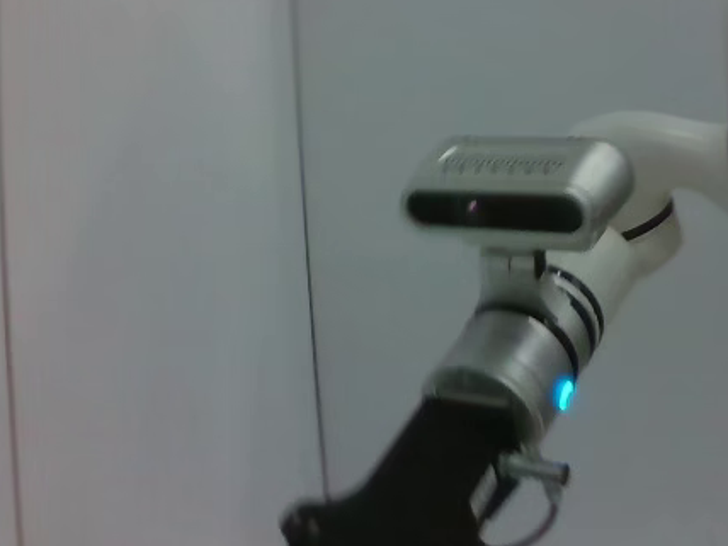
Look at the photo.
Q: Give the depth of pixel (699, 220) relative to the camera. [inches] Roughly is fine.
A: Depth: 33 inches.
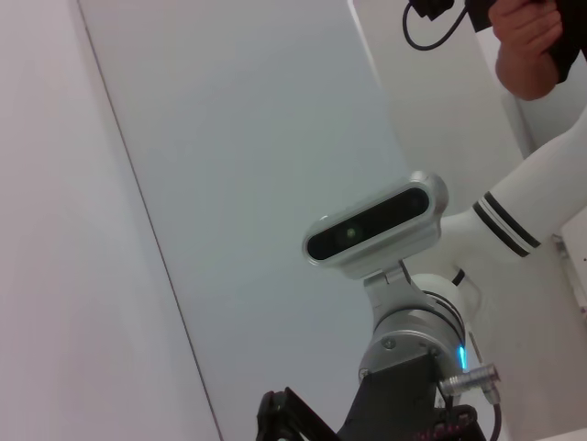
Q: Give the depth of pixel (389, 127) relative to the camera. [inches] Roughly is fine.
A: Depth: 31 inches.
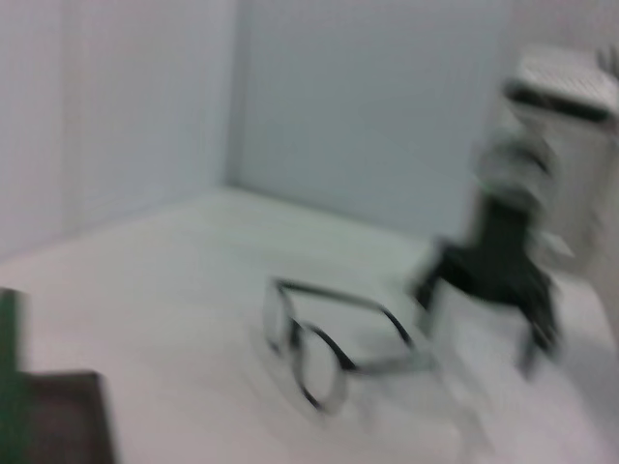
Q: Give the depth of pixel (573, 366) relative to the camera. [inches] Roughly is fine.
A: Depth: 23 inches.
